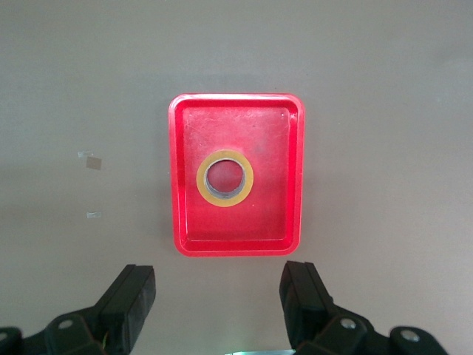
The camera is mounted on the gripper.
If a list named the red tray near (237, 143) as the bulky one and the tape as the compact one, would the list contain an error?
no
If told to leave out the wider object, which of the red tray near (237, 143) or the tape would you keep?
the tape
